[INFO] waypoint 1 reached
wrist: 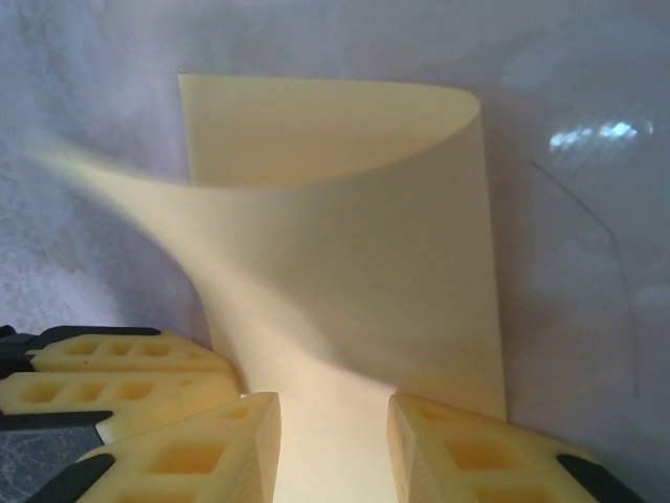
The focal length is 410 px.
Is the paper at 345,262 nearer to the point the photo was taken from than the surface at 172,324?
Yes
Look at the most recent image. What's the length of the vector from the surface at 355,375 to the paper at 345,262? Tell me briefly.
Best guess: 3 cm.
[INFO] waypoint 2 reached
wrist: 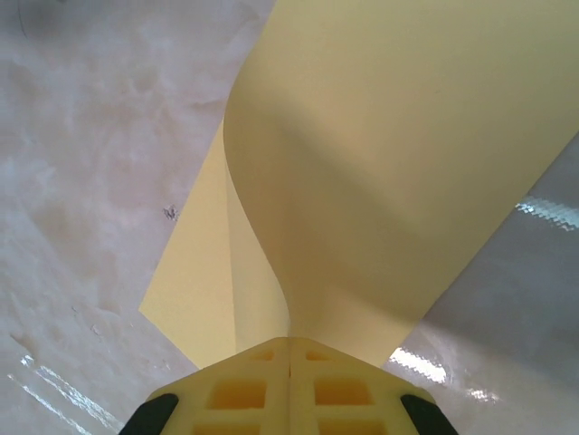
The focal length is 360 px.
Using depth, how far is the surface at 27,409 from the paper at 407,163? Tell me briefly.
It comes to 24 cm.
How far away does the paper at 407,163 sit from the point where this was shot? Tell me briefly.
The depth is 11 cm.
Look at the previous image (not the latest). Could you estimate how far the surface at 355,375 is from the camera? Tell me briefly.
The camera is 9 cm from the surface at 355,375.
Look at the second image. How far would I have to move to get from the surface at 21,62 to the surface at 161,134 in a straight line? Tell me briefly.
It comes to 8 cm.
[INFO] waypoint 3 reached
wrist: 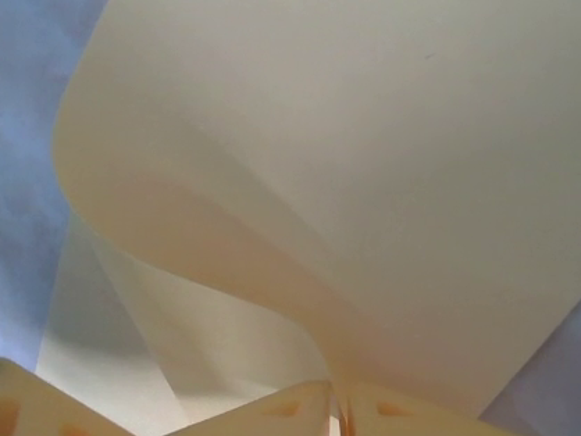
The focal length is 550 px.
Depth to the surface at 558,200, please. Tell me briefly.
It's about 7 cm away.
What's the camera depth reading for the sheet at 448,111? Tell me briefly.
It's about 8 cm away.
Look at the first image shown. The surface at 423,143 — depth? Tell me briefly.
It's 7 cm away.
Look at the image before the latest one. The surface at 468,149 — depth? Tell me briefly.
It's roughly 10 cm from the lens.
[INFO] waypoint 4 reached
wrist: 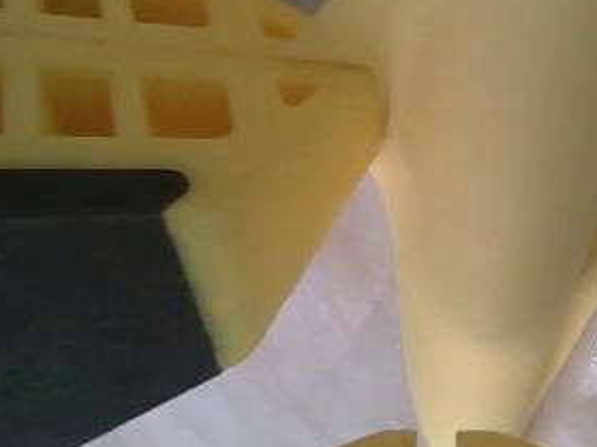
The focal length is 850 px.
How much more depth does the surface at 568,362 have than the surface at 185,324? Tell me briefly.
2 cm, approximately.
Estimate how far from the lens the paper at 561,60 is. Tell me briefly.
That's 10 cm.
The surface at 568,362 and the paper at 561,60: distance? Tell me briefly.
Approximately 4 cm.
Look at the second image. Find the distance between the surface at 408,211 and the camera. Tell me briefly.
Roughly 11 cm.
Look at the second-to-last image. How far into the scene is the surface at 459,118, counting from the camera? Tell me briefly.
About 8 cm from the camera.
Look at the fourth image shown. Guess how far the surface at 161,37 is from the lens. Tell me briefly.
Roughly 10 cm from the viewpoint.
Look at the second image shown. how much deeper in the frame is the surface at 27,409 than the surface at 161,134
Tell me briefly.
Around 6 cm deeper.
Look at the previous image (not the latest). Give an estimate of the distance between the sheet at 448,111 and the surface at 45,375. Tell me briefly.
roughly 13 cm
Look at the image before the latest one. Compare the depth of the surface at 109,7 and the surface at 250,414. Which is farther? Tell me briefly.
The surface at 109,7 sits farther back.
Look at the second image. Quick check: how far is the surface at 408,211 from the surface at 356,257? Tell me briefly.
~2 cm
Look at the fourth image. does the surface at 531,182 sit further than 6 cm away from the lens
Yes
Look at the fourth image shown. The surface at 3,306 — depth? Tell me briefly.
8 cm, roughly.
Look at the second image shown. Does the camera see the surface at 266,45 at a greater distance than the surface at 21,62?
No
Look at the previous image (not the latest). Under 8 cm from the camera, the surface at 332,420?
No
